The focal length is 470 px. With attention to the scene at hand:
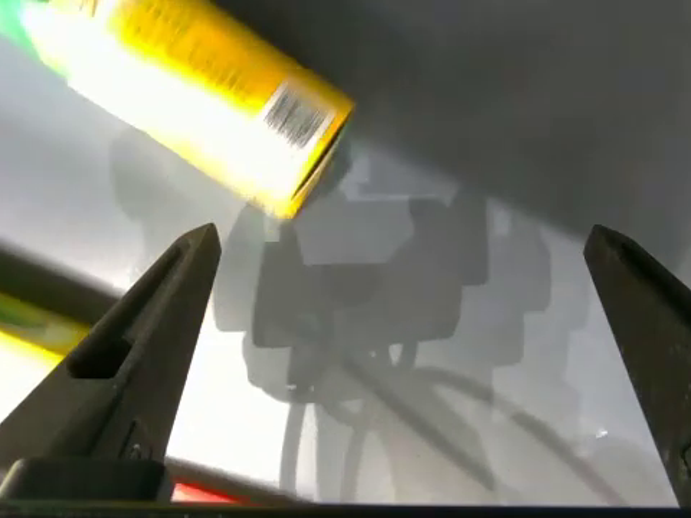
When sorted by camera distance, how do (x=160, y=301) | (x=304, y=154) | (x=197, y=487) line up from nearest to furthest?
(x=160, y=301), (x=304, y=154), (x=197, y=487)

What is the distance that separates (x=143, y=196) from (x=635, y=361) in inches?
6.63

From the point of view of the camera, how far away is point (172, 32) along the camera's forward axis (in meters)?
0.140

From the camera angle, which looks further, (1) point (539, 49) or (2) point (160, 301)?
(1) point (539, 49)

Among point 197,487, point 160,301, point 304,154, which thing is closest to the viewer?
point 160,301

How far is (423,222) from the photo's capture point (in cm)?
19.8

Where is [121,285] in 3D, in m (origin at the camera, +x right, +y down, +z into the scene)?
(-0.084, 0.010, 0.178)

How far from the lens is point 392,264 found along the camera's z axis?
0.196 meters

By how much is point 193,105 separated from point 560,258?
164 millimetres

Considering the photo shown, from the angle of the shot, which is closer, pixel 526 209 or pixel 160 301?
pixel 160 301

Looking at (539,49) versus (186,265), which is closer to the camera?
(186,265)

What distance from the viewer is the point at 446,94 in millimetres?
202

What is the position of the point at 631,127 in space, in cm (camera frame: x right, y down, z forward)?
(13.5, -6.2, 21.3)

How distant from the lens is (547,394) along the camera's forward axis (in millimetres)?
203

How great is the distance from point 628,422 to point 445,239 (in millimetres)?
121

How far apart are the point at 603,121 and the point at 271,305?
0.173m

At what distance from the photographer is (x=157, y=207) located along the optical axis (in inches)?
7.11

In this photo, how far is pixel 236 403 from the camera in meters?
0.184

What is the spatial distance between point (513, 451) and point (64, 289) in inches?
7.57

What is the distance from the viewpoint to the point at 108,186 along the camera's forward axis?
178 mm

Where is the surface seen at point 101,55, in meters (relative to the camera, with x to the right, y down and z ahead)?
(-0.073, -0.061, 0.142)

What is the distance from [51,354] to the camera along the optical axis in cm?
14.4

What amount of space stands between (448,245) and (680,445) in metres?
0.124
